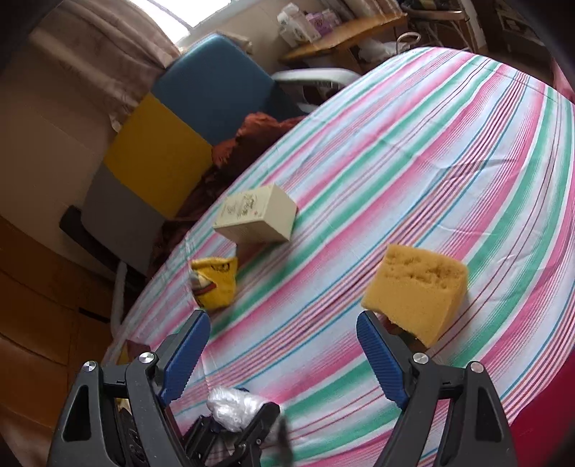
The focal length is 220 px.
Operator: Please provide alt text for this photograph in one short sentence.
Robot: A black two-fingered gripper is positioned above a striped cloth on which several small objects are spread out.
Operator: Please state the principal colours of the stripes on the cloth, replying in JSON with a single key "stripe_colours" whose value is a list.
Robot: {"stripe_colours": ["pink", "green", "white"]}
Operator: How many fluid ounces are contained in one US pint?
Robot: 16 US fluid ounces
Operator: How much distance lies between the spot at (417,291) and point (400,136), point to point?
Robot: about 20.9cm
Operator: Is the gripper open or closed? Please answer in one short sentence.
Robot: The gripper is open, with its two fingers apart.
Operator: how far away is point (418,178) from point (197,266)
Robot: about 27.4cm
